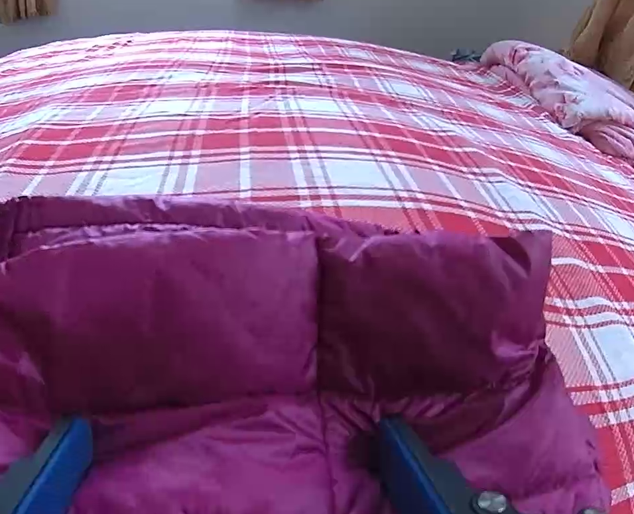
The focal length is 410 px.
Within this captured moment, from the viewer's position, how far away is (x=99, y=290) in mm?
99

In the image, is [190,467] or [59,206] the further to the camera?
[59,206]

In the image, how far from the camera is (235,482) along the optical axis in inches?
3.37

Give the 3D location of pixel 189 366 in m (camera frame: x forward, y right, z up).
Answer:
(0.101, -0.033, -0.029)

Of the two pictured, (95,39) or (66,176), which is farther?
(95,39)

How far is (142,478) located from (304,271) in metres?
0.069

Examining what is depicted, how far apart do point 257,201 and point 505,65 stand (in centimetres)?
96.2

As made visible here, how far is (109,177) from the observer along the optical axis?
259mm

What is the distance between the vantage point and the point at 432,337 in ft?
0.354

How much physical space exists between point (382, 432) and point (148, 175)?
0.236m

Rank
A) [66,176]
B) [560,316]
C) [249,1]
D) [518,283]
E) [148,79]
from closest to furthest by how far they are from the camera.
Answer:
[518,283]
[560,316]
[66,176]
[148,79]
[249,1]

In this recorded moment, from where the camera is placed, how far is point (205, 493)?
0.269 ft

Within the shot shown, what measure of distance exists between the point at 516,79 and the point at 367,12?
109.6cm

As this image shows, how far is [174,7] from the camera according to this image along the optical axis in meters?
1.564

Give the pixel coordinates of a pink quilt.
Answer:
(595, 103)

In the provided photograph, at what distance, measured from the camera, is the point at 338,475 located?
0.093m

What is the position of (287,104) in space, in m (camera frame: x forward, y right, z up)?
(0.423, -0.026, 0.167)

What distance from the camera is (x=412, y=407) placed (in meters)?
0.110
